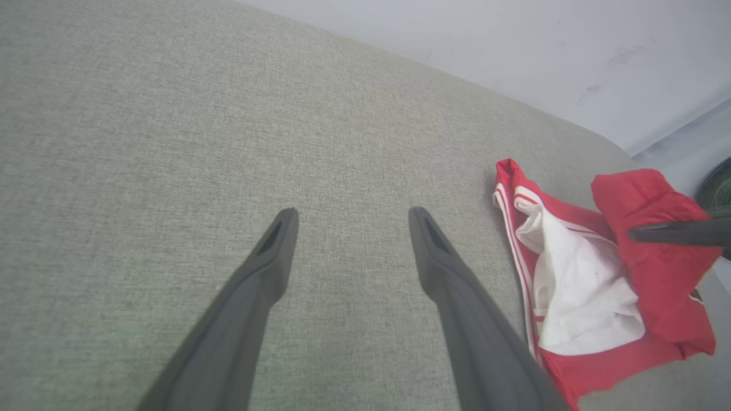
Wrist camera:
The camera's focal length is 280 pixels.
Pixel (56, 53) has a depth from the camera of 0.172m.
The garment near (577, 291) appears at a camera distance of 0.215m.
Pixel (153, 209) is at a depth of 0.142m.
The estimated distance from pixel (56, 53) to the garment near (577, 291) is 0.411m.
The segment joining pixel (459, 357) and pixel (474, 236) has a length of 0.171m.
